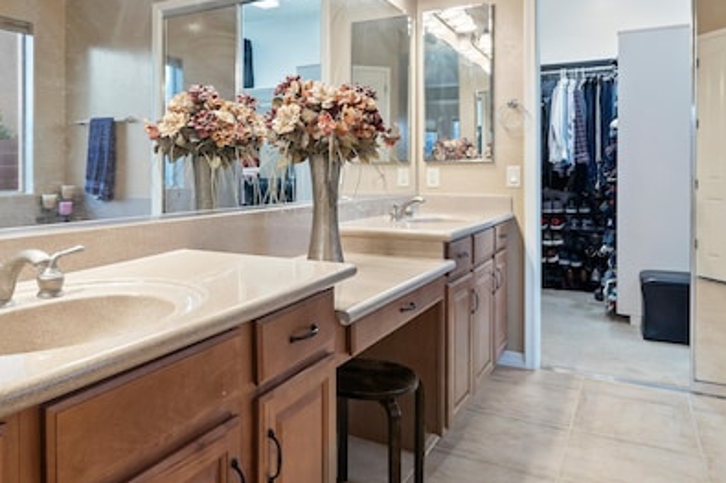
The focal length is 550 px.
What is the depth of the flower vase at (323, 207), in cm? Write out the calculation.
Endpoints: (325, 152), (325, 261)
True span ≈ 36.7 cm
Apparent span = 261 − 152 = 109 px
Distance from the camera = focal length × true span ÷ apparent span = 550 × 36.7 ÷ 109 = 185.2 cm
